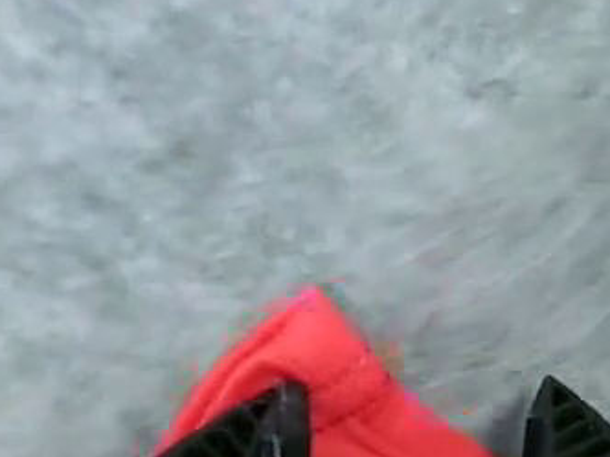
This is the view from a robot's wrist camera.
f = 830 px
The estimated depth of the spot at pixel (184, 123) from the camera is 0.11 m.
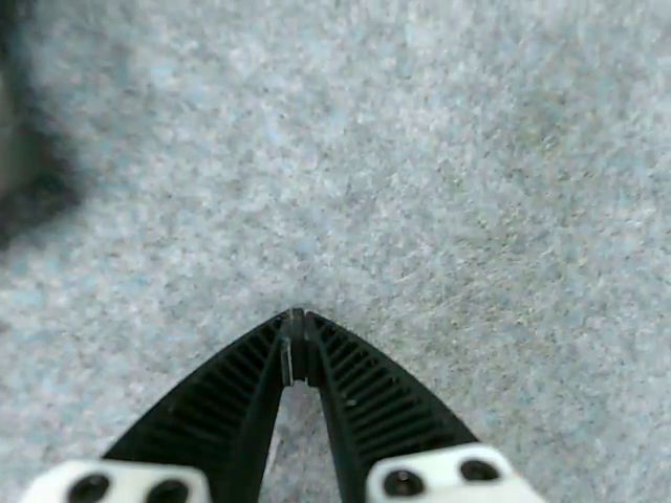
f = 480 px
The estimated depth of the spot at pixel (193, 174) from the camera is 0.11 m.
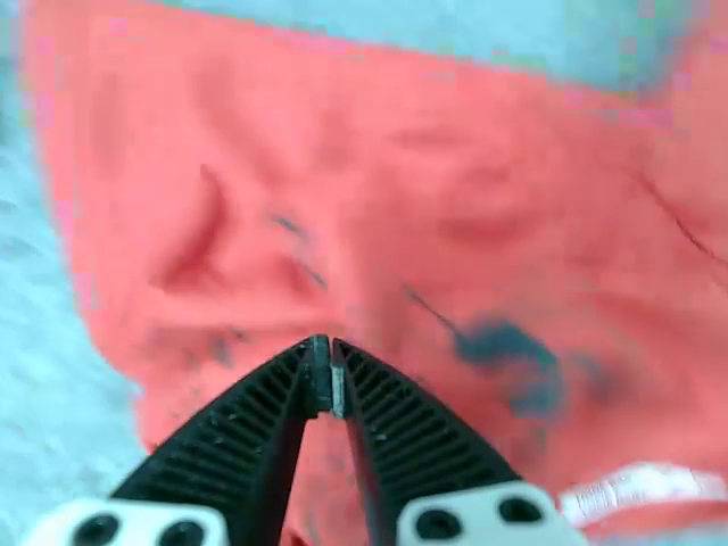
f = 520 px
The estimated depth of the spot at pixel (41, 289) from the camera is 0.17 m.
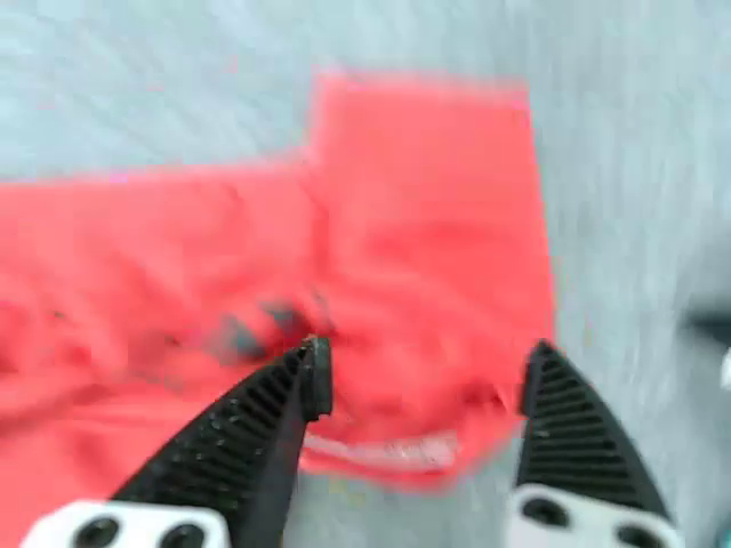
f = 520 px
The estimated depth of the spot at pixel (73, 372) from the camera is 0.22 m.
